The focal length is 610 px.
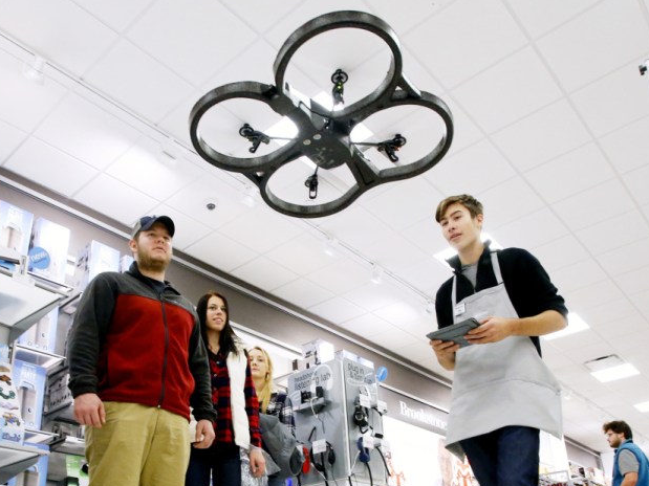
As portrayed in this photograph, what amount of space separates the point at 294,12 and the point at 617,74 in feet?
7.93

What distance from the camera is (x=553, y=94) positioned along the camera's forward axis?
15.2 ft

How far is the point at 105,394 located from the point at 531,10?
3.47 meters

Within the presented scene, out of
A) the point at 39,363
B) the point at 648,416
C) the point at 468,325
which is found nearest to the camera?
the point at 468,325

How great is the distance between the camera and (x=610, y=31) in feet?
13.7

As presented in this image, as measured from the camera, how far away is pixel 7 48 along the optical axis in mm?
3991

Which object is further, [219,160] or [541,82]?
[541,82]

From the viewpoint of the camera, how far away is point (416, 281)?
23.1 feet

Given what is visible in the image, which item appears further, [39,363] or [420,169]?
[39,363]

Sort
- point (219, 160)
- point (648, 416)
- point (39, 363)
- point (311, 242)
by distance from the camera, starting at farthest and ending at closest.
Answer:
1. point (648, 416)
2. point (311, 242)
3. point (39, 363)
4. point (219, 160)

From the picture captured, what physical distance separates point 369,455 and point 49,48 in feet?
12.1

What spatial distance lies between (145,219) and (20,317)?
51.0 inches

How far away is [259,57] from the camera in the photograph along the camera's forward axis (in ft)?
13.8

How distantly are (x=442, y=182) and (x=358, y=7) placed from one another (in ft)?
6.43

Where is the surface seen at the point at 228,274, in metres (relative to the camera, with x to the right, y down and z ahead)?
(-1.04, 0.34, 6.60)

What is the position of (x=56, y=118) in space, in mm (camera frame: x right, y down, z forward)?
(-1997, -923, 4593)

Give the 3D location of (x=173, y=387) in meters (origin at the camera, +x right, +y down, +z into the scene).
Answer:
(-0.53, 0.51, 2.16)

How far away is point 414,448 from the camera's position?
27.3 ft

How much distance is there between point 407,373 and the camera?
29.7 feet

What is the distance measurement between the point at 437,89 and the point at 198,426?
3.13 meters

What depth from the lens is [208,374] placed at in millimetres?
2516

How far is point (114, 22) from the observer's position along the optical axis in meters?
3.90

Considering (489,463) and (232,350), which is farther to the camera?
(232,350)
